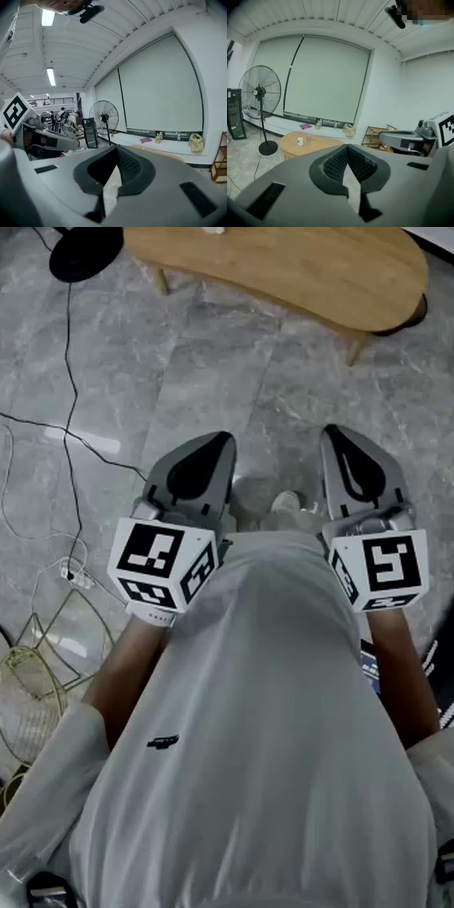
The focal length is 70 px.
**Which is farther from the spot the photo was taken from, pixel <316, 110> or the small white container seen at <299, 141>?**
pixel <316, 110>

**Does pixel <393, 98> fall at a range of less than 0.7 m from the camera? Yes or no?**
no

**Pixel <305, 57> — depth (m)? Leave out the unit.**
1.12

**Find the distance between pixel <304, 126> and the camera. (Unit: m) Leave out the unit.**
1.33

